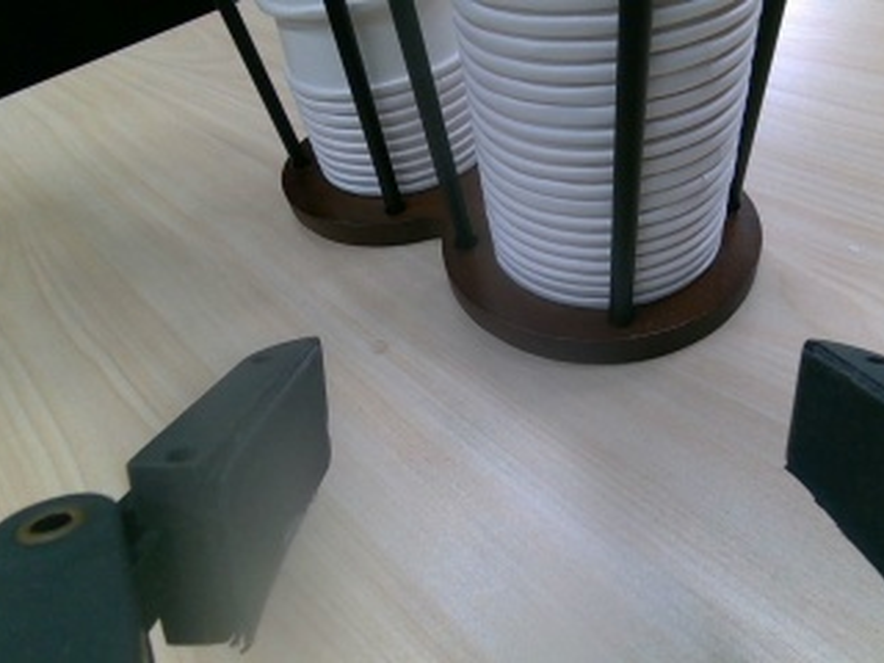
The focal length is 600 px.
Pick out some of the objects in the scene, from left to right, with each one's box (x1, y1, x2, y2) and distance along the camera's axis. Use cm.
white paper cup stack: [257, 0, 475, 196], 20.6 cm
brown wooden cup holder: [282, 157, 762, 365], 19.2 cm
white paper cup stack: [456, 0, 760, 309], 13.2 cm

